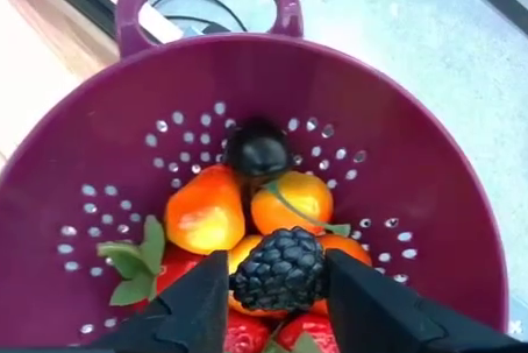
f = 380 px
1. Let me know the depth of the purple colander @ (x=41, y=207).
11.2 cm.
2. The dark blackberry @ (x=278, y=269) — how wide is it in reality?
2.3 cm.
